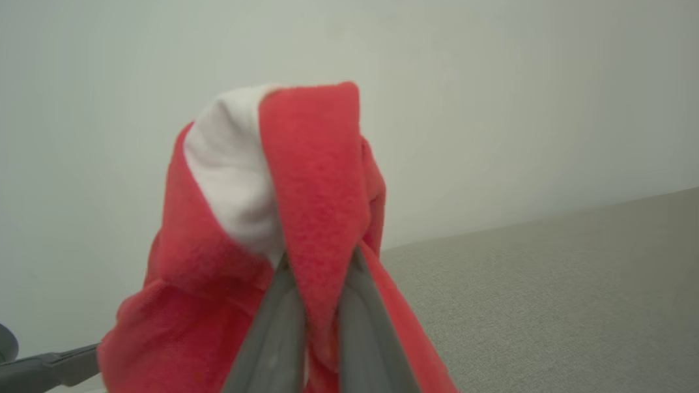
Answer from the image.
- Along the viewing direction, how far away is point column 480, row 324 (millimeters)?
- roughly 356 mm
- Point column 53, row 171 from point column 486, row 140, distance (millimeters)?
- roughly 823 mm
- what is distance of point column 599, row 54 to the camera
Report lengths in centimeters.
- roughly 70.0 cm
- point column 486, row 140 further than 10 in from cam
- yes
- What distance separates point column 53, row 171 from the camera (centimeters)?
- roughly 51.3 cm
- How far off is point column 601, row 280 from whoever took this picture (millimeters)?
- roughly 397 mm
